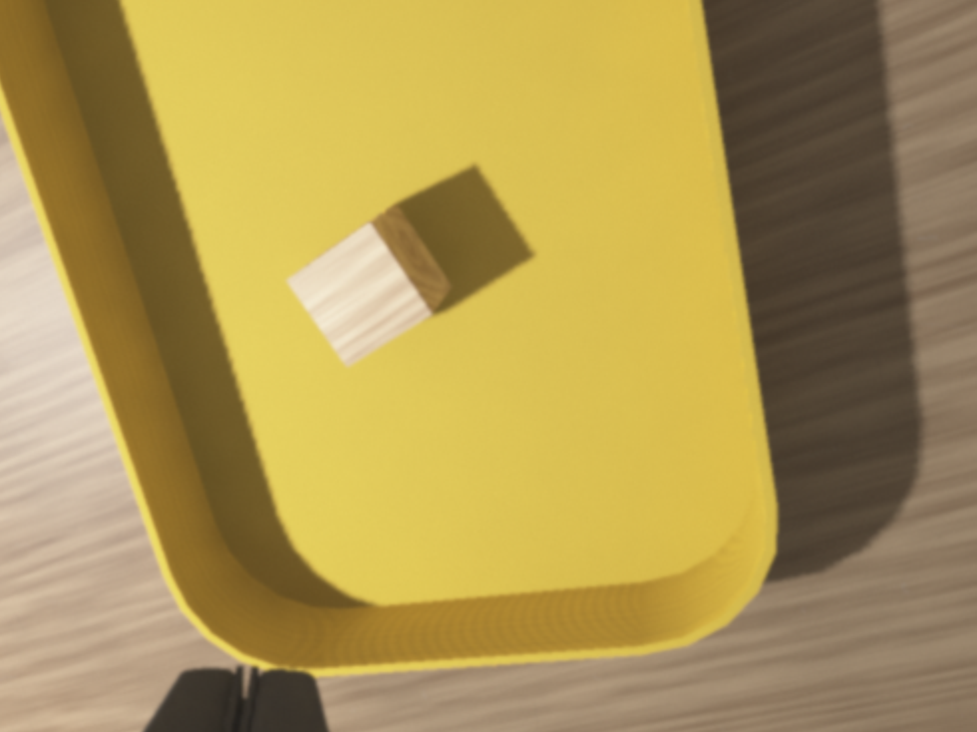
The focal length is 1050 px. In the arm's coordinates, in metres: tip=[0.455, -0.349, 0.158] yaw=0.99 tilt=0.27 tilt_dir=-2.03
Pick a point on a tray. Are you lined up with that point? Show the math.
Tray: pixel (543, 224)
Going straight down, the gripper lands at: (524, 228)
Offset right in the picture ≈ 0.005 m
Offset up in the picture ≈ 0.001 m
Picture right, in the arm's axes = (cos(yaw), sin(yaw)) = (cos(0.99), sin(0.99)) = (0.549, 0.836)
Picture up, in the arm's axes = (-sin(yaw), cos(yaw)) = (-0.836, 0.549)
Move = offset right × picture right + offset up × picture up = 0.005 × (0.549, 0.836) + 0.001 × (-0.836, 0.549) = (0.002, 0.005) m
Goal = tip + move = (0.455, -0.349) + (0.002, 0.005) = (0.457, -0.344) m
Length of the move = √(0.002² + 0.005²) = 0.005 m
Lined up (within 0.02 m)? 0.005 < 0.02, so yes
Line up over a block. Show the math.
Block: pixel (371, 286)
Going straight down, the gripper lands at: (524, 228)
Offset right in the picture ≈ -0.036 m
Offset up in the picture ≈ -0.012 m
Picture right, in the arm's axes = (cos(yaw), sin(yaw)) = (cos(0.99), sin(0.99)) = (0.549, 0.836)
Picture up, in the arm's axes = (-sin(yaw), cos(yaw)) = (-0.836, 0.549)
Move = offset right × picture right + offset up × picture up = -0.036 × (0.549, 0.836) + (-0.012) × (-0.836, 0.549) = (-0.010, -0.037) m
Goal = tip + move = (0.455, -0.349) + (-0.010, -0.037) = (0.445, -0.386) m
Length of the move = √((-0.010)² + (-0.037)²) = 0.038 m
Lined up before the move (within 0.02 m)? 0.038 ≥ 0.02, so no
